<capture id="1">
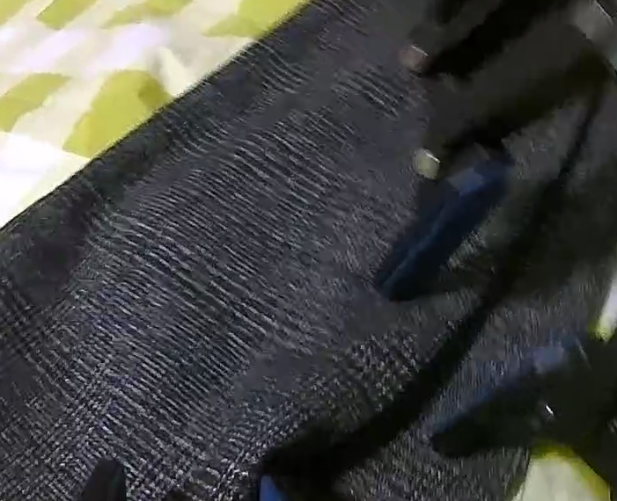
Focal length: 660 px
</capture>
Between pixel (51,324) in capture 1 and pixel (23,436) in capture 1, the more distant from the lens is pixel (51,324) in capture 1.
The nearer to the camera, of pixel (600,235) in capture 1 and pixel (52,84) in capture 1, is pixel (600,235) in capture 1.
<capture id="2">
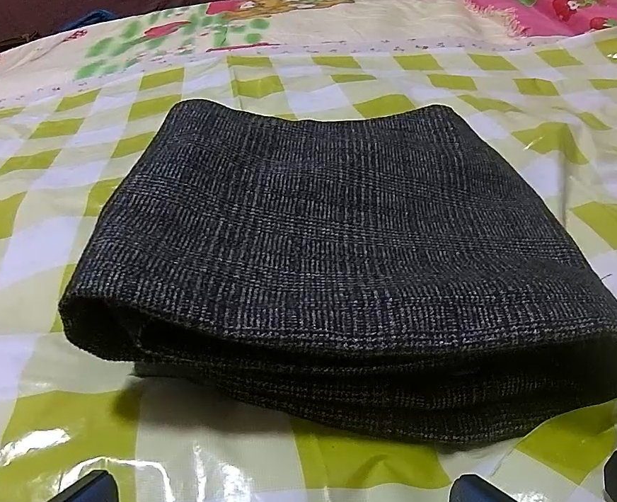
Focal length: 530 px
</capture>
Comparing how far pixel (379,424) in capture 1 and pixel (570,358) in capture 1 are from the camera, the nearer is pixel (570,358) in capture 1.
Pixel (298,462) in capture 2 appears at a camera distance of 161 millimetres.
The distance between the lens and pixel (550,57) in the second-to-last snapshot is 137 millimetres.
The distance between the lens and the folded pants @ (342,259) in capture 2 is 212 millimetres.
